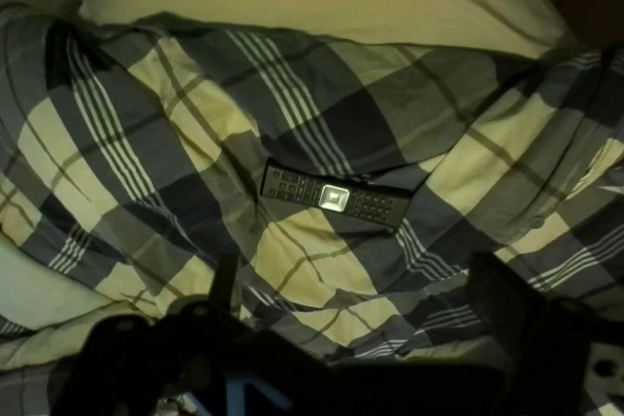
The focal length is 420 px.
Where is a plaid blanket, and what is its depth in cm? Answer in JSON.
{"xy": [144, 113], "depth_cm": 48.5}
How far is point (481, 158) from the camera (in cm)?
46.5
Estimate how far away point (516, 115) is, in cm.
45.8
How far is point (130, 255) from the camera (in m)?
0.597
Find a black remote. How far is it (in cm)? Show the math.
Pixel: (375, 204)
Opposite edges: (264, 176), (405, 211)
Size in pixels = √((405 - 264)² + (211 - 176)²) = 145 px
Real size ≈ 18.3 cm
Distance from the camera = focal length · real size / size in pixels = 420 · 18.3 / 145 = 53.0 cm
